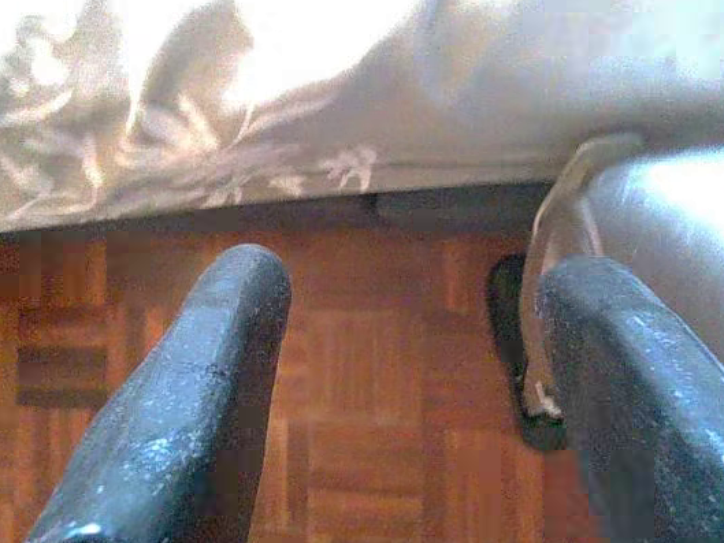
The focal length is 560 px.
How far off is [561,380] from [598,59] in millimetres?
141

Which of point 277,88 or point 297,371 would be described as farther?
point 297,371

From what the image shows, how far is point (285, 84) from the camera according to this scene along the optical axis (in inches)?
8.07

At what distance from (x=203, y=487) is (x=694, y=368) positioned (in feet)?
0.187

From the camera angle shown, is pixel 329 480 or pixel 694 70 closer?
pixel 694 70

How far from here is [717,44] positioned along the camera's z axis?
18.1 cm

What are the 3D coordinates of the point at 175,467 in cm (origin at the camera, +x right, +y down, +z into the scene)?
(-1.8, 1.9, 5.5)

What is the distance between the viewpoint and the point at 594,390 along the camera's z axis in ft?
0.257

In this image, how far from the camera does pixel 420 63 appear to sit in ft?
0.621

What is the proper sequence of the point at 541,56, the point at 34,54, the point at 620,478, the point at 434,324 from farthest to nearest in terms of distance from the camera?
the point at 434,324
the point at 34,54
the point at 541,56
the point at 620,478

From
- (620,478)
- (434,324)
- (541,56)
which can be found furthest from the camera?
(434,324)

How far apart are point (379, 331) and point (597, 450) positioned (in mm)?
580

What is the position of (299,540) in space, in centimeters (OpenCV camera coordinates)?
(-7.8, 33.1, 68.9)

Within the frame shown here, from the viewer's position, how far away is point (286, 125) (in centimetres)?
22.0

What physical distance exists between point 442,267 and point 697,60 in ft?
1.506

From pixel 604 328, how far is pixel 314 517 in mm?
682

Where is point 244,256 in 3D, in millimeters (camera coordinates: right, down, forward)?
(-21, -3, 96)

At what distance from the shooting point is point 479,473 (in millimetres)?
647

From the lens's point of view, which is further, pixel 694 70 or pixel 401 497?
pixel 401 497

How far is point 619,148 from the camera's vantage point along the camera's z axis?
224 mm

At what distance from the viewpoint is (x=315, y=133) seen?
0.225 metres

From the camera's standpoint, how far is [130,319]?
0.704 meters

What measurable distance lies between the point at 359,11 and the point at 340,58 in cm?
1.7
